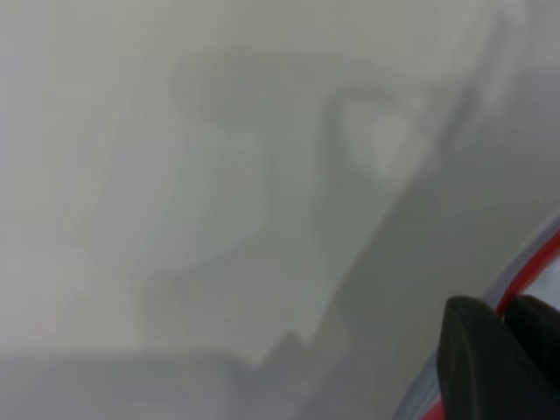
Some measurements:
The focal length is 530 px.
### Depth comparison between the spot at pixel x=371, y=243 and the spot at pixel x=131, y=388: which is farther? Answer in a sentence.
In this photo, of the spot at pixel x=371, y=243 and the spot at pixel x=131, y=388, the more distant one is the spot at pixel x=371, y=243.

### How far away from the viewer does the spot at pixel x=220, y=332 sit? Answer in a sentence.
Measured from the camera, the spot at pixel x=220, y=332 is 7.3 inches away.

### please estimate depth for the spot at pixel x=377, y=404
Answer in a sentence.
From where the picture was taken, the spot at pixel x=377, y=404 is about 7.6 inches away.

